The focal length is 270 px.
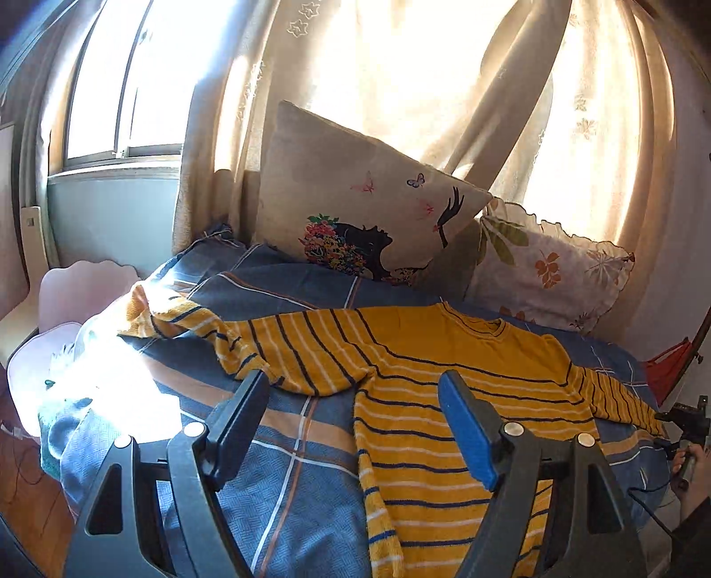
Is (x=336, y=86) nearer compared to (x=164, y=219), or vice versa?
(x=336, y=86)

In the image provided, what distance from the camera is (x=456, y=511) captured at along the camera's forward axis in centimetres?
18.2

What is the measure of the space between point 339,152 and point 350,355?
0.973ft

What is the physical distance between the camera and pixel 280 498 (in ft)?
0.587

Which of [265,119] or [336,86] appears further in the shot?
[265,119]

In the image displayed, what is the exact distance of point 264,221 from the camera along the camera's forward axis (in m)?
0.479

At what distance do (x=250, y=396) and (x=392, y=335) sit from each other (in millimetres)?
324

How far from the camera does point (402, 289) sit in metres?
0.528

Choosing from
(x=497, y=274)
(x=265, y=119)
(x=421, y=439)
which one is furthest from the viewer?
(x=497, y=274)

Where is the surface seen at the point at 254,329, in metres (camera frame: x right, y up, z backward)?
(-0.133, -0.040, -0.348)

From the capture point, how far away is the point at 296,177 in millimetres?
392

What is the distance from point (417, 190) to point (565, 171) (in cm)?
39.3

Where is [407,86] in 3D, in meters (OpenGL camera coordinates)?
(0.117, 0.460, -0.451)

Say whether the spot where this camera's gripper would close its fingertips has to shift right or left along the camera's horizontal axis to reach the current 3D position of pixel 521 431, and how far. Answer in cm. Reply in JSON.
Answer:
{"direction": "right", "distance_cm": 5.1}

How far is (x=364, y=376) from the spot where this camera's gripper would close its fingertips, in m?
0.185

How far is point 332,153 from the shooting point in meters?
0.372

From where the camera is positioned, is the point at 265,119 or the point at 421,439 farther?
the point at 265,119

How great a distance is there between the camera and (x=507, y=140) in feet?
1.310

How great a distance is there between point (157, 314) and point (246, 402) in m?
0.257

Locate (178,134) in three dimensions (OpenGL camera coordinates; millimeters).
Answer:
(-533, 499, -592)

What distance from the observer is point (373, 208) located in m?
0.410

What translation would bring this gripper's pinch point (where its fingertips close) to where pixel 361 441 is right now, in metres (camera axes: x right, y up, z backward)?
(0.007, -0.099, -0.101)

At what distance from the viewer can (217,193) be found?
0.518m

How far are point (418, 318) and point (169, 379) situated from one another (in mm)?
373

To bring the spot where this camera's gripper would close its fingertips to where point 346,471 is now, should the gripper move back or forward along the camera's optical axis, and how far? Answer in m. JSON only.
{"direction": "forward", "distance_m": 0.082}

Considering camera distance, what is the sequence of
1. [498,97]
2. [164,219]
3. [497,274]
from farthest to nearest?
[164,219], [497,274], [498,97]

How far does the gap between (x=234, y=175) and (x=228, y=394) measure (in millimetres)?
449
